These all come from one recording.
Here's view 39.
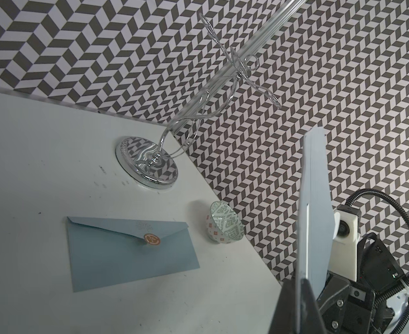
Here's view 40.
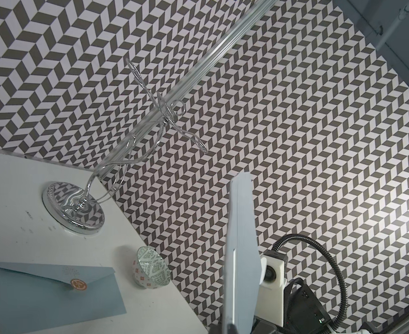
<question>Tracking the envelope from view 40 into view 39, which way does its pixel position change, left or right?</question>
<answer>Right.</answer>
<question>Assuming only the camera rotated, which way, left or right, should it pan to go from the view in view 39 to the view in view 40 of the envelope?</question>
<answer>Right.</answer>
